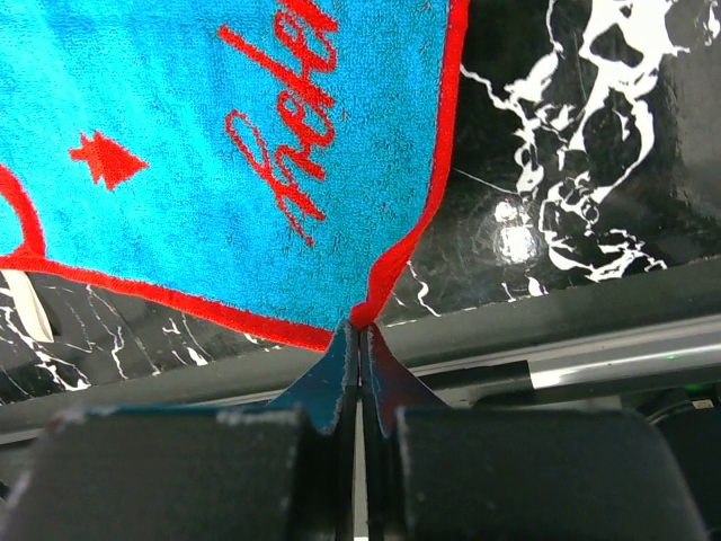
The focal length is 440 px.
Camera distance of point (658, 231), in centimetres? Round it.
Approximately 17 cm.
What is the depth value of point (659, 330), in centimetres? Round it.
Approximately 20 cm.
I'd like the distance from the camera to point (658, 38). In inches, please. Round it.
Approximately 6 in.
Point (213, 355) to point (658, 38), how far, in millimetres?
Approximately 249 mm.
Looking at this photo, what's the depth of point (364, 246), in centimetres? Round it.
Approximately 19 cm.
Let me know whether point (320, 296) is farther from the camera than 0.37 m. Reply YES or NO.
NO.
